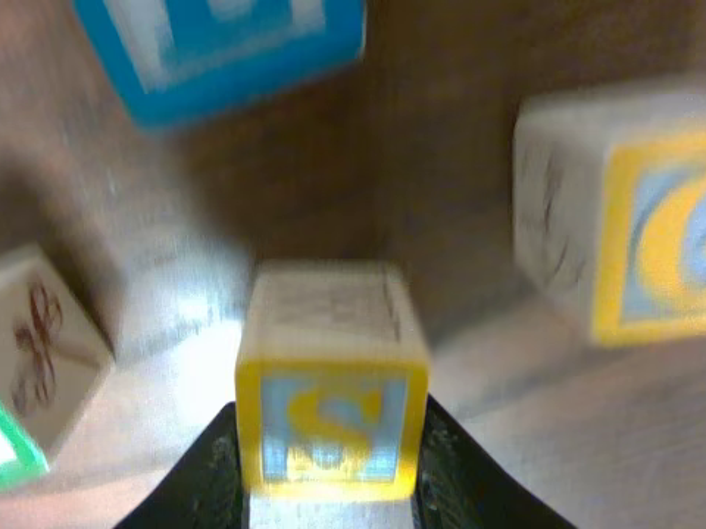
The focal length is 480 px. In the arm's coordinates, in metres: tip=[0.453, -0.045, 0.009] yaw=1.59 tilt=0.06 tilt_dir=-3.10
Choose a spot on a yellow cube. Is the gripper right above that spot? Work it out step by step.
Yellow cube: pixel (653, 163)
Going straight down, the gripper lands at: (313, 437)
Offset right in the picture ≈ 0.043 m
Offset up in the picture ≈ 0.057 m
Picture right, in the arm's axes = (cos(yaw), sin(yaw)) = (cos(1.59), sin(1.59)) = (-0.019, 1.000)
Picture up, in the arm's axes = (-sin(yaw), cos(yaw)) = (-1.000, -0.019)
Move = offset right × picture right + offset up × picture up = 0.043 × (-0.019, 1.000) + 0.057 × (-1.000, -0.019) = (-0.058, 0.042) m
Goal = tip + move = (0.453, -0.045) + (-0.058, 0.042) = (0.395, -0.003) m
Length of the move = √((-0.058)² + 0.042²) = 0.072 m
Lined up (within 0.02 m)? 0.072 ≥ 0.02, so no
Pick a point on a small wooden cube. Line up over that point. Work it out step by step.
Small wooden cube: pixel (330, 373)
Going straight down, the gripper lands at: (313, 437)
Offset right in the picture ≈ 0.002 m
Offset up in the picture ≈ 0.024 m
Picture right, in the arm's axes = (cos(yaw), sin(yaw)) = (cos(1.59), sin(1.59)) = (-0.019, 1.000)
Picture up, in the arm's axes = (-sin(yaw), cos(yaw)) = (-1.000, -0.019)
Move = offset right × picture right + offset up × picture up = 0.002 × (-0.019, 1.000) + 0.024 × (-1.000, -0.019) = (-0.024, 0.002) m
Goal = tip + move = (0.453, -0.045) + (-0.024, 0.002) = (0.429, -0.043) m
Length of the move = √((-0.024)² + 0.002²) = 0.024 m
Lined up already (within 0.02 m)? 0.024 ≥ 0.02, so no
